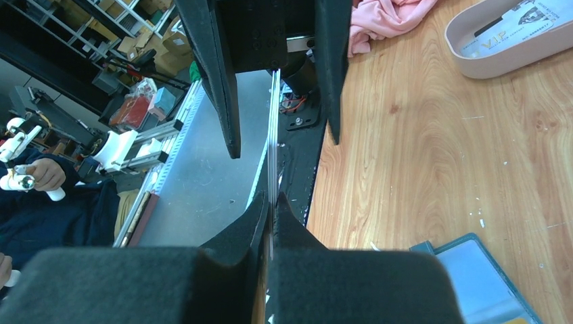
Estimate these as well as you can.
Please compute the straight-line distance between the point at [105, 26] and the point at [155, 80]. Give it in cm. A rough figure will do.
129

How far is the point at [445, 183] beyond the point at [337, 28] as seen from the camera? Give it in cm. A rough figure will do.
19

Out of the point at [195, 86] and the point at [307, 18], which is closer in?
point at [307, 18]

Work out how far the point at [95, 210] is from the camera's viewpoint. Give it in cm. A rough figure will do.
94

